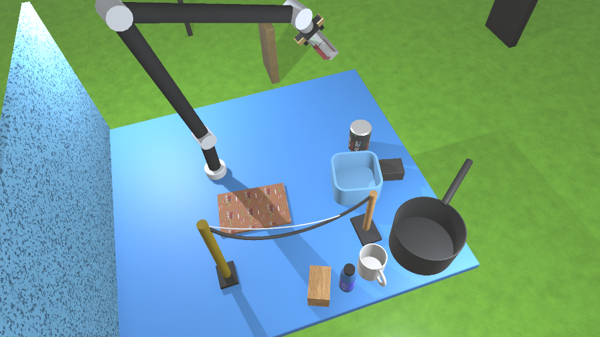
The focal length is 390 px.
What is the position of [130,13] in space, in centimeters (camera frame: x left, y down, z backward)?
(35.1, -32.1, -80.5)

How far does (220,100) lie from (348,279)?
1.794 meters

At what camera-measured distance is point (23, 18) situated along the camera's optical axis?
104.3 cm

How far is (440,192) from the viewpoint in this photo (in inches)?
81.13

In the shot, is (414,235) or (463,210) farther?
(463,210)

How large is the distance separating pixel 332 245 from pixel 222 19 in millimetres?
706

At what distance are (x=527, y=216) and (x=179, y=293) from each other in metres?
1.717

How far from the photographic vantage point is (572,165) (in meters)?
2.136

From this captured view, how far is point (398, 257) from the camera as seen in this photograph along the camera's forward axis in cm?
112.3

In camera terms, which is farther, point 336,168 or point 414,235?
point 336,168

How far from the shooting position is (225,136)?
4.819 feet

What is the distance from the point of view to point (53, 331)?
75.5 cm

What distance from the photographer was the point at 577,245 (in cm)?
186.0

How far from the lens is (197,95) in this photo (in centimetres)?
256.7

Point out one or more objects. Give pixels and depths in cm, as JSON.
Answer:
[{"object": "bin", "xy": [355, 176], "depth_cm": 133.4}, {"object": "book", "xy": [254, 208], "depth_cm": 126.5}, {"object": "pot", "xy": [429, 231], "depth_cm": 120.2}, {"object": "block", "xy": [319, 286], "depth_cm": 105.4}]

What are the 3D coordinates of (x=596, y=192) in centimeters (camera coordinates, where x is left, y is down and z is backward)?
(-154.9, 12.4, -203.0)

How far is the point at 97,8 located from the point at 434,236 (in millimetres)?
1064

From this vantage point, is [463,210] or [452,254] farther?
[463,210]
